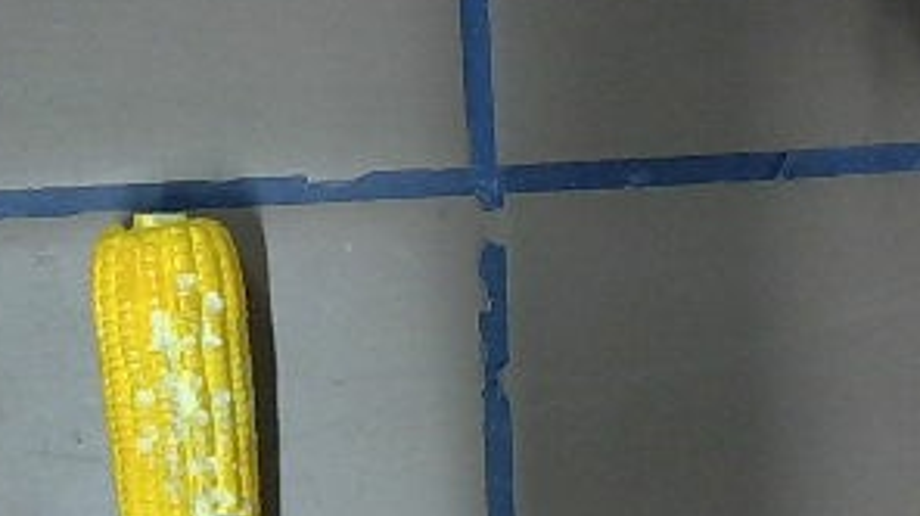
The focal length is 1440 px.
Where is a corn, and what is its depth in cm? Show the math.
Location: (169, 293)
Endpoints: (115, 483), (257, 467)
Size in the image = √((257 − 115)² + (483 − 467)²) = 143 px
Actual size ≈ 4.7 cm
Depth = focal length × actual size ÷ size in the image = 1440 × 4.7 ÷ 143 = 47.3 cm
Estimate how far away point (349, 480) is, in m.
0.52
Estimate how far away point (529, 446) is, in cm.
51.2
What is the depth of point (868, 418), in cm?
50.8
